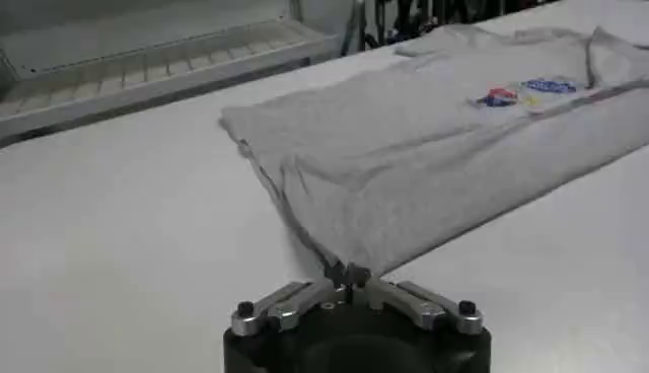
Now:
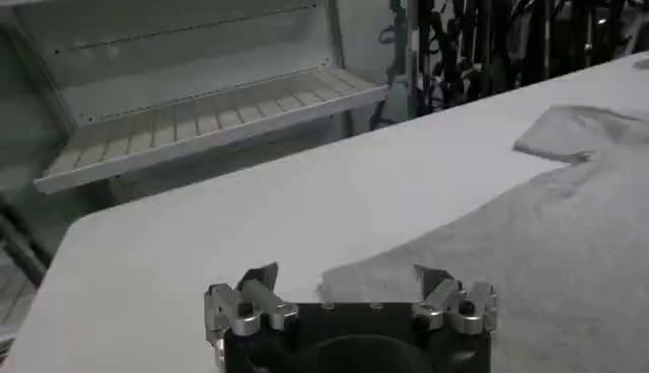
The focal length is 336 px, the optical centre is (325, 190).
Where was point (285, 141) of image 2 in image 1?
hidden
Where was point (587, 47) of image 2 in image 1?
[539, 1]
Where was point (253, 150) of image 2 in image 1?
hidden
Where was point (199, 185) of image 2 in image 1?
[128, 116]
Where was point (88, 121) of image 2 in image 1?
[31, 72]
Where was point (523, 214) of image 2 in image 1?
[415, 124]
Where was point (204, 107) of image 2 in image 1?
[154, 58]
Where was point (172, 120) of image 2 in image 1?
[121, 70]
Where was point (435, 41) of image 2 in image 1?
out of view
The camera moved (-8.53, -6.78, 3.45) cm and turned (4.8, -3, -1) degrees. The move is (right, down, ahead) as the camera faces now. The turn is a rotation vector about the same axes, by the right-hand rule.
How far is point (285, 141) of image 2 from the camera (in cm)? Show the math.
In image 1: hidden, so can't triangulate
Estimated depth ≈ 128.3 cm
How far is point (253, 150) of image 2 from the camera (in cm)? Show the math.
In image 1: hidden, so can't triangulate
Estimated depth ≈ 125.3 cm
